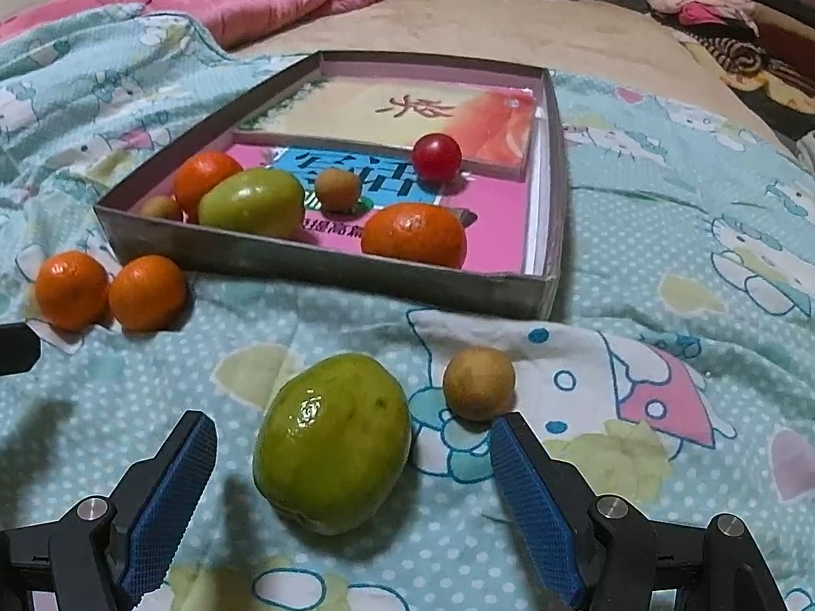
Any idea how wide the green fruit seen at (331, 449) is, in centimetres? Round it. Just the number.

4

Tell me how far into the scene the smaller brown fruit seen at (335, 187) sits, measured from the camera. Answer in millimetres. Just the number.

217

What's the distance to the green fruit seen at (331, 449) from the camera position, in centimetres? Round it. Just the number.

11

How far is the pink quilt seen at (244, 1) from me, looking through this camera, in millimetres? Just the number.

595

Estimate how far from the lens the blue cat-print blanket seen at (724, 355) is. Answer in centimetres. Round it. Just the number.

13

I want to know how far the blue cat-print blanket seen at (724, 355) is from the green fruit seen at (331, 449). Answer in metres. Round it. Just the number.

0.15

